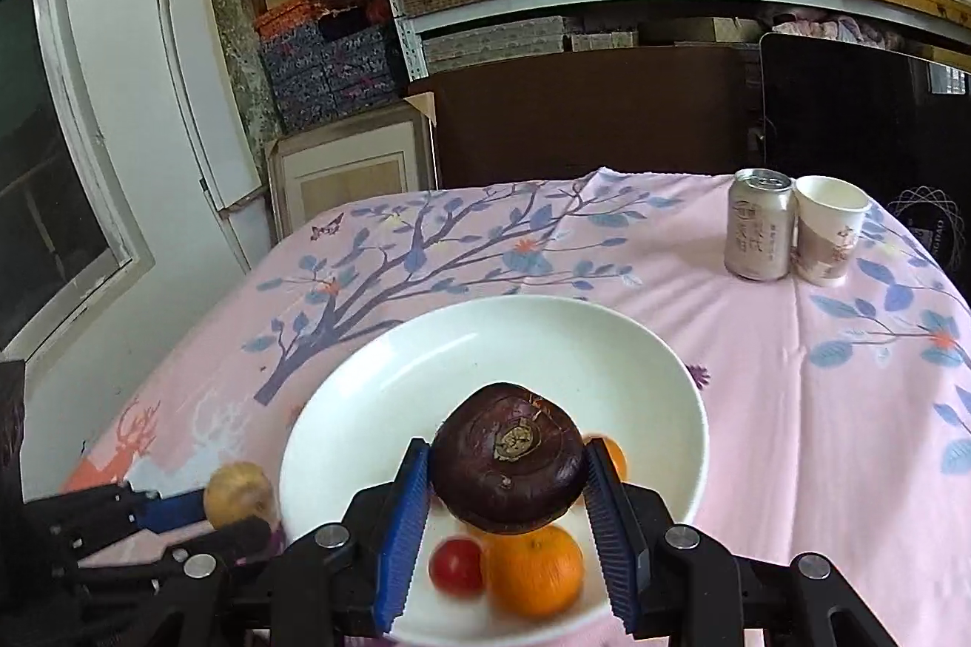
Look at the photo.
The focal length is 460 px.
Prompt: Is the arm more likely to bump nearby things while moving the pale yellow round fruit seen at (237, 495) than while moving the paper cup?
A) no
B) yes
Response: A

Prompt: Bucketing x into two bins where bin 0 is the left half, which does the pale yellow round fruit seen at (237, 495) fall in, column 1 or column 0?
A) column 1
B) column 0
Response: B

Prompt: Does the pale yellow round fruit seen at (237, 495) miss out on being the less distant of it and the dark brown fruit seen at (508, 467) from the lens?
A) no
B) yes
Response: B

Prompt: Were both items moved onto the same ray from the camera without changing their distances, which would be the occluder, the pale yellow round fruit seen at (237, 495) or the dark brown fruit seen at (508, 467)?
A) the dark brown fruit
B) the pale yellow round fruit
Response: A

Prompt: Two boxes are each made to snugly fit one item, the pale yellow round fruit seen at (237, 495) or the paper cup. Which box is made for the paper cup, the bigger box or the smaller box?
A) the smaller box
B) the bigger box
Response: B

Prompt: If this image were rotated 180 degrees, on which side of the paper cup would the pale yellow round fruit seen at (237, 495) be, right or left?
A) right
B) left
Response: A

